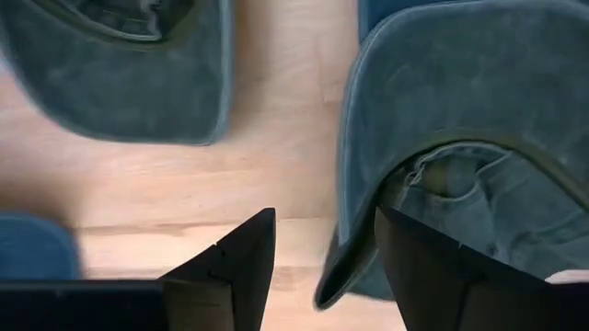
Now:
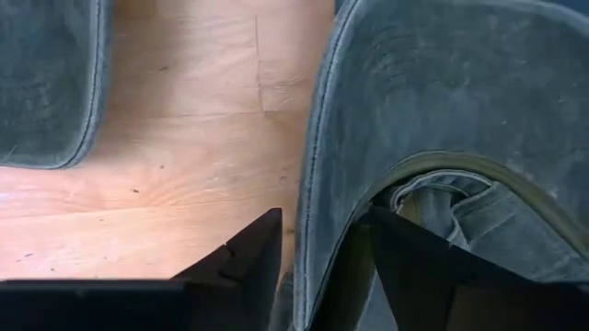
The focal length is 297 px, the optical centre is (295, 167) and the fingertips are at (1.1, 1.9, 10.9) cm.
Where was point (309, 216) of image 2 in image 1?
[344, 178]
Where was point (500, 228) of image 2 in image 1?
[516, 189]
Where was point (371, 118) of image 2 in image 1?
[392, 108]
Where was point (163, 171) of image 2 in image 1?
[260, 146]
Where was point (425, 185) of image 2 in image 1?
[449, 154]
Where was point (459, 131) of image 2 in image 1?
[475, 111]
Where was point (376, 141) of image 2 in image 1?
[398, 124]
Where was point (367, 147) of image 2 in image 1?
[391, 129]
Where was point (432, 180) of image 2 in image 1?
[453, 150]
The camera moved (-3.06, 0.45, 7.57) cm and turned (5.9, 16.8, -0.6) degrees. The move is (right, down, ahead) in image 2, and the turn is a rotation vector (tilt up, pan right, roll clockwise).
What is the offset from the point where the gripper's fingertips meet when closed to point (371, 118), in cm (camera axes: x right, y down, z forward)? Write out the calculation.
Match in image 1: (392, 108)
Lens distortion: small
With the camera's turn undone = (392, 108) rotated by (-5.9, -16.8, 0.6) degrees = (301, 142)
Parallax in x = 301 - 371 = -70 px
Pixels from centre = 301 - 295 = 6 px
Depth = (focal length × move right - pixels from centre × move ahead) / parallax = (297 × (-3.06) - 6 × 7.57) / (-70) = (-908.82 - 45.42) / (-70) = -954.24 / (-70) = 13.6 cm
Right of the camera = (x - centre x) × depth / focal length = (371 - 295) × 13.6 / 297 = 3.5 cm
Down from the camera = (y - centre y) × depth / focal length = (118 - 167) × 13.6 / 297 = -2.2 cm
From the fingertips = (right, down, depth) - fingertips = (3.5, -2.2, 13.6) - (1.1, 1.9, 10.9) = (2.4, -4.1, 2.7) cm
Is that point where the fingertips would close? no
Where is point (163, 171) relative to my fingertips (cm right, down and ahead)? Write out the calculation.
Match in image 1: (260, 146)
Lens distortion: small
With the camera's turn undone = (260, 146) rotated by (-5.9, -16.8, 0.6) degrees = (166, 176)
Parallax in y = 176 - 171 = 5 px, too small to triangulate
Depth by eye ≈ 17.0 cm
Right of the camera = (x - centre x) × depth / focal length = (163 - 295) × 17.0 / 297 = -7.6 cm
Down from the camera = (y - centre y) × depth / focal length = (171 - 167) × 17.0 / 297 = 0.2 cm
From the fingertips = (right, down, depth) - fingertips = (-7.6, 0.2, 17.0) - (1.1, 1.9, 10.9) = (-8.7, -1.7, 6.1) cm
Is that point where the fingertips would close? no
